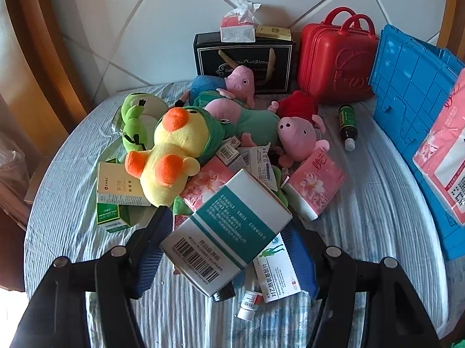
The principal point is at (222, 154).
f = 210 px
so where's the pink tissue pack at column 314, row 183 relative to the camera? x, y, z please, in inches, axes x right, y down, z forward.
(6.4, 1.9, 13.9)
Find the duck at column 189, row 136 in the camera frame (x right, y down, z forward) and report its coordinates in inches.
(-2.1, -1.2, 12.4)
